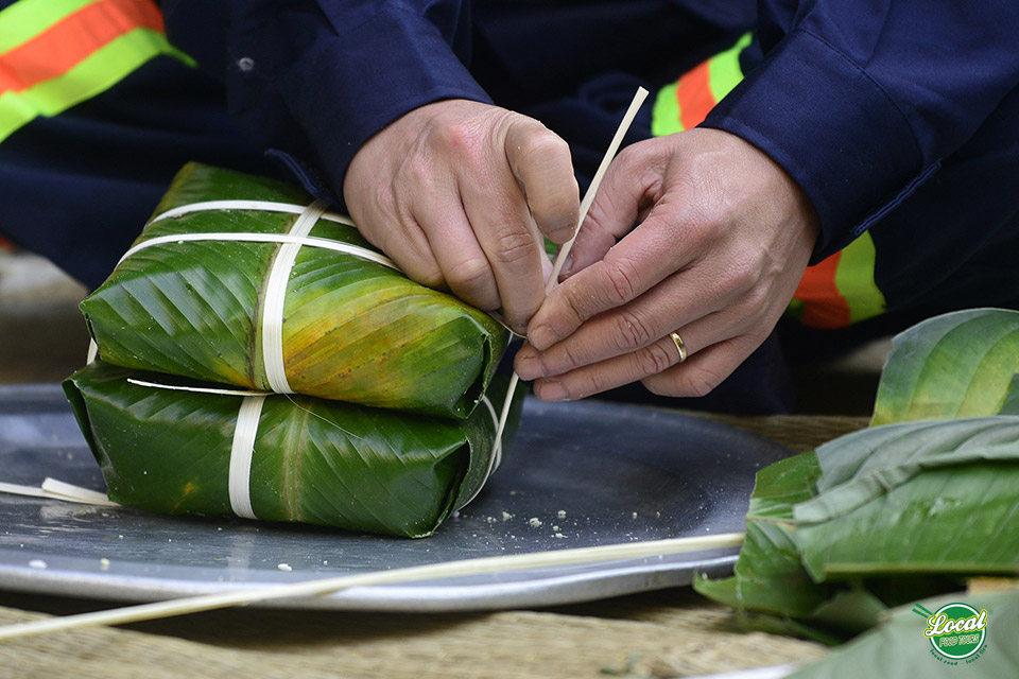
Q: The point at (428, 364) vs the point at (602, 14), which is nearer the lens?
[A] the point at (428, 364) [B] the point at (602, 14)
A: [A]
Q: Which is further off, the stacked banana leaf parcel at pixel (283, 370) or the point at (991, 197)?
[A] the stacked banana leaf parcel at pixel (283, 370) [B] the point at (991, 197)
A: [B]
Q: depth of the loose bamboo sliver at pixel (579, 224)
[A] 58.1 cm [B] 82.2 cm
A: [A]
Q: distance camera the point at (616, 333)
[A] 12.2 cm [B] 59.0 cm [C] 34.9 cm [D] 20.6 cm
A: [B]
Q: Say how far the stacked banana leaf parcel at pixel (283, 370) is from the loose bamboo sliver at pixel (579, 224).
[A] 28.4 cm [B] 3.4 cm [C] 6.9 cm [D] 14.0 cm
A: [D]
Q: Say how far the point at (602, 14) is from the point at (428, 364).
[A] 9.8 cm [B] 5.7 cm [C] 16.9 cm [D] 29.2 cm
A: [D]
